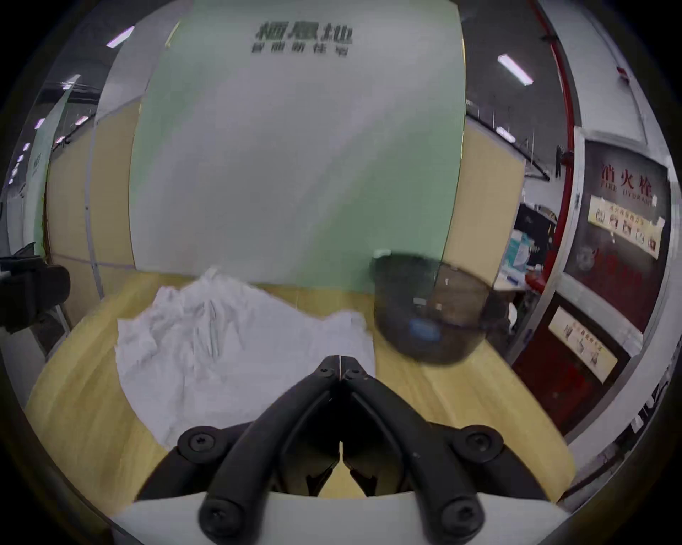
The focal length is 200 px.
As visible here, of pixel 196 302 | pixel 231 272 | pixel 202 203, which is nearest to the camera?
pixel 196 302

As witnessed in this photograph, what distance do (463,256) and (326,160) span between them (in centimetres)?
61.0

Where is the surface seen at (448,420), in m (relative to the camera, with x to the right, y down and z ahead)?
(0.193, 0.267, 0.266)

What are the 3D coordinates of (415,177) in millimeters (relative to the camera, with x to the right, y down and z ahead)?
(224, -286, 537)

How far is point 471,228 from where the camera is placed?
2.170 feet

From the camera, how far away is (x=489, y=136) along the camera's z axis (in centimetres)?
52.1

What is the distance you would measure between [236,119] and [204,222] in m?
0.318

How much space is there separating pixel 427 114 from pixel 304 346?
732 millimetres

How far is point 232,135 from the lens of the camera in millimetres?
428

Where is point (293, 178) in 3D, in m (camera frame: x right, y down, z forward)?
(-0.129, -0.259, 0.504)

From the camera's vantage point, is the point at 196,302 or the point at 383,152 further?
the point at 383,152

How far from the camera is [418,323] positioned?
348 mm

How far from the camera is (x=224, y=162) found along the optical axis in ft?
1.494

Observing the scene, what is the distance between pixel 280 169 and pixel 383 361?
0.545 meters

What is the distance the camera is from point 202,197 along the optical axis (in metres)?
0.481

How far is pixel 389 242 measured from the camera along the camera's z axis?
0.604m

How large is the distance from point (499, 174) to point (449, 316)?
0.618 m

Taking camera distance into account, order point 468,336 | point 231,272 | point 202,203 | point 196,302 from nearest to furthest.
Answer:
point 468,336
point 196,302
point 202,203
point 231,272

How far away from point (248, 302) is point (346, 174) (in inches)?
17.34

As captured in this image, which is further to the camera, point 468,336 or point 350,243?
point 350,243

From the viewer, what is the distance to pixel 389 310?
0.399 metres

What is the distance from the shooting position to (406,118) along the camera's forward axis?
0.465m
